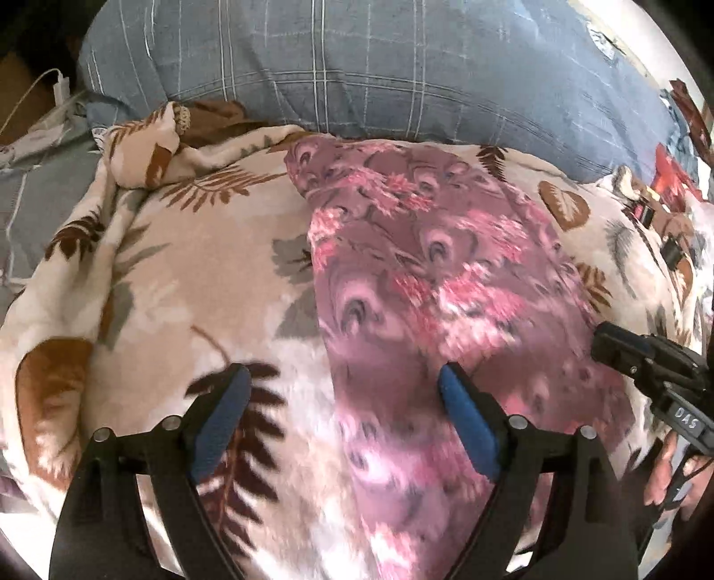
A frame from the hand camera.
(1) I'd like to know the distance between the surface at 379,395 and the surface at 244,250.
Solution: roughly 15.8 cm
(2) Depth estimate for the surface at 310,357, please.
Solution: roughly 15.8 cm
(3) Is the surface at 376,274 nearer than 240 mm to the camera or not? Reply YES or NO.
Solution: YES
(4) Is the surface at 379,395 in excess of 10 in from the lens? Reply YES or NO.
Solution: NO
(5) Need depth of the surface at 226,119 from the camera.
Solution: roughly 29.5 cm
